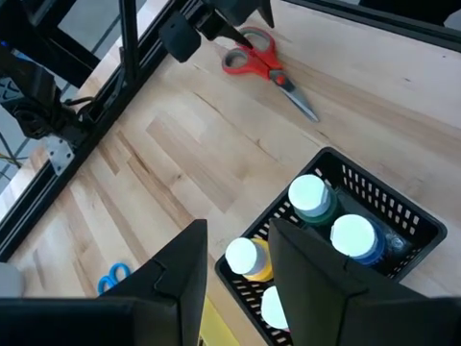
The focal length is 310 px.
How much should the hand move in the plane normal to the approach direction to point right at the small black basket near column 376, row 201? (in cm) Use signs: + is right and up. [13.1, -5.6]
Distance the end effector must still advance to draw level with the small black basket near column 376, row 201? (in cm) 14.7
